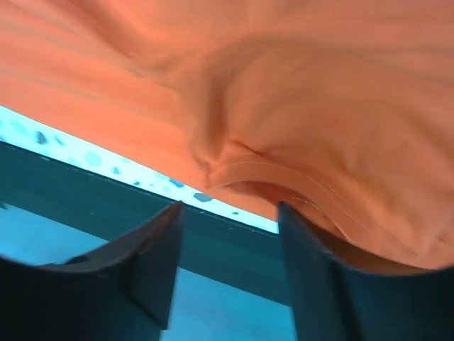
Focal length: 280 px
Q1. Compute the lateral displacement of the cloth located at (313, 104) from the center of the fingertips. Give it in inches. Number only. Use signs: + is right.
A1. +1.6

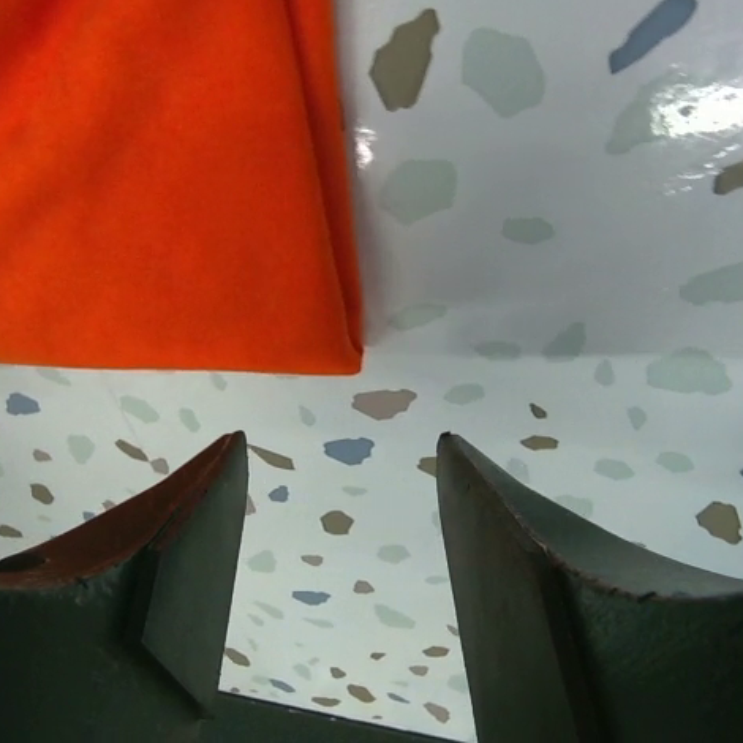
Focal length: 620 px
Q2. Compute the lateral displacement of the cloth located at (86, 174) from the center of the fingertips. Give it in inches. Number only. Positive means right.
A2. -2.3

